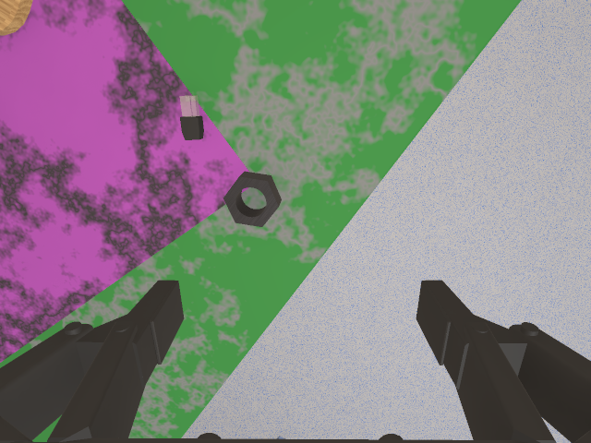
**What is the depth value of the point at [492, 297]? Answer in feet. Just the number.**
4.2

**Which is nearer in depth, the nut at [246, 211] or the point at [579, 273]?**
nut at [246, 211]

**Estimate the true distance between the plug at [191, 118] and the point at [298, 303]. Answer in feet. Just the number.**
3.8

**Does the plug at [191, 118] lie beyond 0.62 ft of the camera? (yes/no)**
yes

